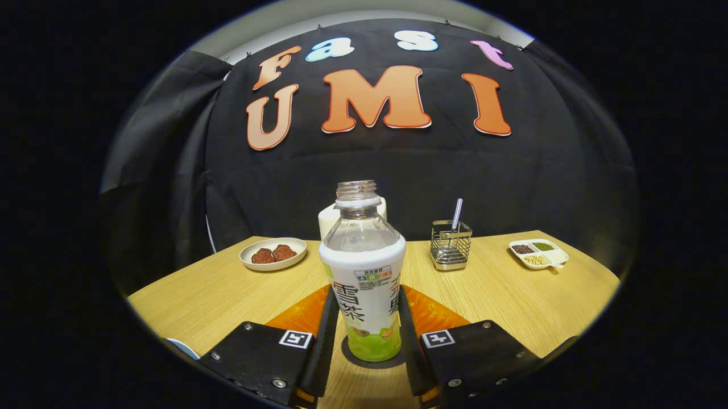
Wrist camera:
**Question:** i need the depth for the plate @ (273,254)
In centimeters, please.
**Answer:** About 42.1 centimeters.

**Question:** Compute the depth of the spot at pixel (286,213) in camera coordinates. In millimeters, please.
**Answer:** About 605 millimeters.

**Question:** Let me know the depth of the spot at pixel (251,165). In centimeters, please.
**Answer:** About 59.4 centimeters.

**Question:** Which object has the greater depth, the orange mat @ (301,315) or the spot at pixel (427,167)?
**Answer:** The spot at pixel (427,167).

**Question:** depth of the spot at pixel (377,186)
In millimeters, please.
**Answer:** About 527 millimeters.

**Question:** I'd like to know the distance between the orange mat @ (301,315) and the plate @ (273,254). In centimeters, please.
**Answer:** About 38.8 centimeters.

